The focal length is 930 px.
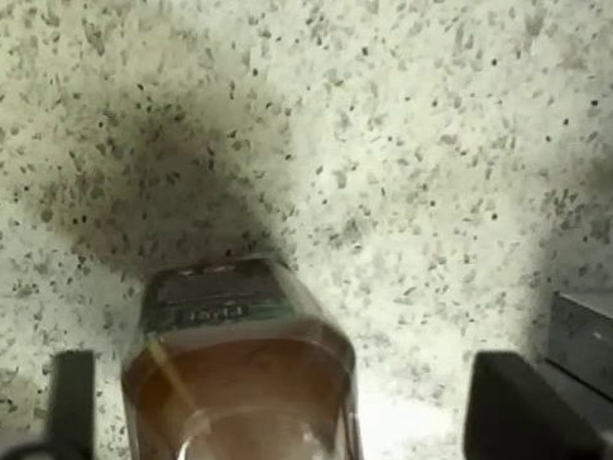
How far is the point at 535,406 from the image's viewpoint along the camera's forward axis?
0.496 ft

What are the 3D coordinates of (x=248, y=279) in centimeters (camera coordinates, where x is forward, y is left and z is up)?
(31.5, 2.0, -1.7)

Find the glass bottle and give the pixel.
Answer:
[240,388]

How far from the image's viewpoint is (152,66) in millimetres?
353

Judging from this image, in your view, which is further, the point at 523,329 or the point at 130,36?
the point at 523,329

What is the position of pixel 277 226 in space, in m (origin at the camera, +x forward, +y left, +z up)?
(0.368, 0.012, 0.001)

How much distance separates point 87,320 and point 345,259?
0.104m

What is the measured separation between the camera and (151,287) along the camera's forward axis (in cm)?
32.3

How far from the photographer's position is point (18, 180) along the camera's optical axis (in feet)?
1.145

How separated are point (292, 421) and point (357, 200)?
169 millimetres

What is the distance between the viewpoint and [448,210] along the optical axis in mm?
377

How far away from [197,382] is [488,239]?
184mm

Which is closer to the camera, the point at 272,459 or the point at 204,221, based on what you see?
the point at 272,459

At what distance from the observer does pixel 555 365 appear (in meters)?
0.351

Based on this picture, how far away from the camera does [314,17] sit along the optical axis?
36.0 centimetres

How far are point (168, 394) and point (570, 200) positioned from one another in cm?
21.0

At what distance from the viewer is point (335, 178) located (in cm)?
36.9

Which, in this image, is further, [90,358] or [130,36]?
[130,36]
